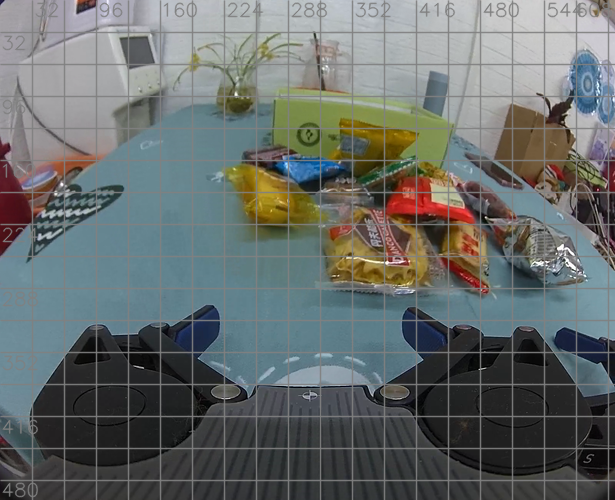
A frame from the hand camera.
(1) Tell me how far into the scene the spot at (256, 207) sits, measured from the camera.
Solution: Approx. 0.231 meters
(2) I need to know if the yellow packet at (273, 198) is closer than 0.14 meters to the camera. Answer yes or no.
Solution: No
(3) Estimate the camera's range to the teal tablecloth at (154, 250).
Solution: Approx. 0.218 meters
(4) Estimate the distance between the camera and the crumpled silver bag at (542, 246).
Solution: Approx. 0.203 meters
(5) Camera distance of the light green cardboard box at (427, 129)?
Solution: Approx. 0.388 meters
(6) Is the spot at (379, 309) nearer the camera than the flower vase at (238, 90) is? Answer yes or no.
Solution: Yes
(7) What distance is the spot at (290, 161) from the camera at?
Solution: Approx. 0.300 meters
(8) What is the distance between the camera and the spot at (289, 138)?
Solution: Approx. 0.384 meters
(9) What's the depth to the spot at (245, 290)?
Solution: Approx. 0.198 meters
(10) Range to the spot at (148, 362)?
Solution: Approx. 0.080 meters
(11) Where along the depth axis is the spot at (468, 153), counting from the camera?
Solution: Approx. 0.576 meters
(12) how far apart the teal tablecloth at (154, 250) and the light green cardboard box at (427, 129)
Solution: Approx. 0.394 meters
